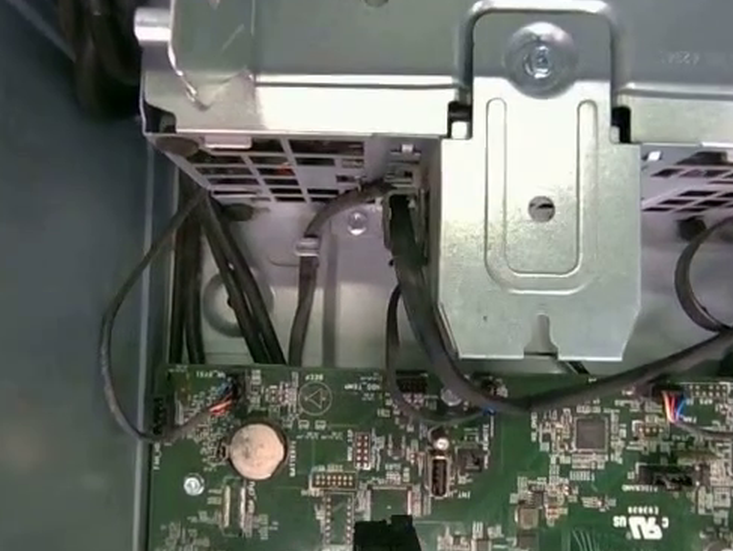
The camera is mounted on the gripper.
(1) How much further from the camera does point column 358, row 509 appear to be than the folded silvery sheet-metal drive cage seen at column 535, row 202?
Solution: 0.072 m.
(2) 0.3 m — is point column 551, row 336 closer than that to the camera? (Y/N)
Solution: Y.
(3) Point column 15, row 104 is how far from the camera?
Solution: 0.130 m.
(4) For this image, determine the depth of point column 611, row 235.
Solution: 0.143 m.
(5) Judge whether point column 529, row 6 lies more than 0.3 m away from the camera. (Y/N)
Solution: N.
